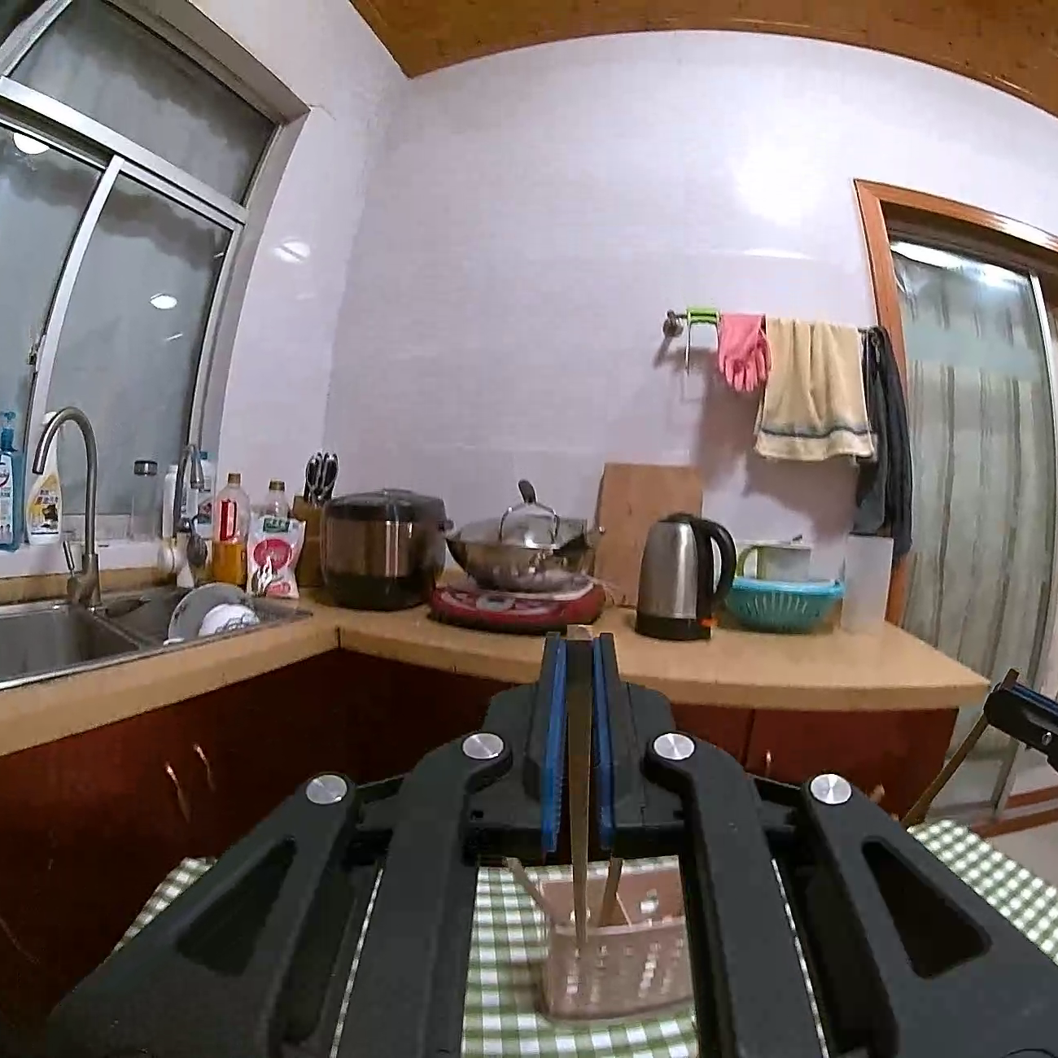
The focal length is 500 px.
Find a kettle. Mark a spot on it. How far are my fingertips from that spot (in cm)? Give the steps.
Where the fingertips would meet: at (579, 656), depth ≈ 13.1 cm
Kettle: at (677, 592), depth ≈ 89.8 cm
Ahead = object depth - fingertip depth = 89.8 - 13.1 = 76.7 cm
Right of the fingertips ≈ 17.7 cm
Down from the fingertips ≈ 8.8 cm
Distance = √(ahead² + right² + down²) = √(76.7² + 17.7² + 8.8²) = 79.2 cm
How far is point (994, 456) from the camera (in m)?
1.27
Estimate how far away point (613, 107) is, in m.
1.28
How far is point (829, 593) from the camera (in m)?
0.90
